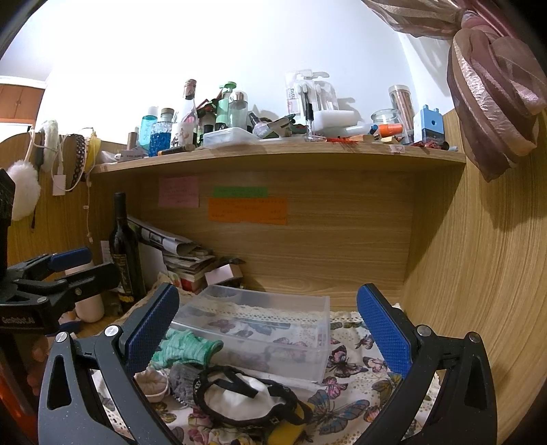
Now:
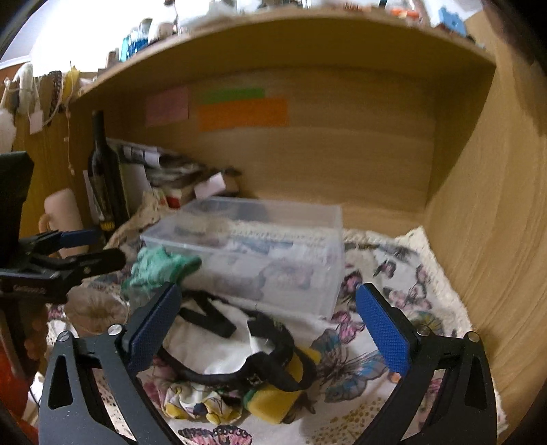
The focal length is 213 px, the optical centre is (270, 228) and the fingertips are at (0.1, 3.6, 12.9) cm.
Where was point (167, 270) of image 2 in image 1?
[199, 351]
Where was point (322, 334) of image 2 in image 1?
[315, 393]
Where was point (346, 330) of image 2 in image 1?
[333, 389]
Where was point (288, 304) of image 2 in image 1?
[288, 374]
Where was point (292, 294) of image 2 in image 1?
[291, 365]
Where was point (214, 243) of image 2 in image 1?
[224, 323]
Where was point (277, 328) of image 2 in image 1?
[285, 390]
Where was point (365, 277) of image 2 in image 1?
[348, 350]
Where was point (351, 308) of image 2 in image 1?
[337, 374]
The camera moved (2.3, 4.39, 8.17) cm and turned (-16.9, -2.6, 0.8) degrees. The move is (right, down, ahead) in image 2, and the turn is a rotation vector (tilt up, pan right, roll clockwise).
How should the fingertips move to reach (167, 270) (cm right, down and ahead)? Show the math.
In image 1: (199, 351)
Lens distortion: noticeable, but triangulation still works here
With the camera's turn undone = (199, 351) rotated by (16.9, 2.6, -0.8) degrees = (218, 277)
Parallax in x = 218 - 167 = 51 px
Pixels from centre = 218 - 270 = -52 px
Depth = (focal length * move right - pixels from centre * move ahead) / parallax = (213 * 2.3 - (-52) * 8.17) / 51 = (489.9 - (-424.84)) / 51 = 914.74 / 51 = 17.9 cm
Right of the camera: about -9.6 cm
Down from the camera: about 3.9 cm
From the fingertips = (right, down, depth) - fingertips = (-9.6, 3.9, 17.9) - (0.1, 3.6, 12.9) = (-9.7, 0.3, 5.0) cm
Between the fingers? no
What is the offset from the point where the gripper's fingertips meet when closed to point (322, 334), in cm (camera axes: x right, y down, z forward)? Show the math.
In image 1: (315, 393)
Lens distortion: too large to triangulate
Depth by eye: about 18.2 cm
Right of the camera: about 5.0 cm
Down from the camera: about 10.2 cm
From the fingertips = (right, down, depth) - fingertips = (5.0, 10.2, 18.2) - (0.1, 3.6, 12.9) = (4.9, 6.6, 5.3) cm
Between the fingers? no
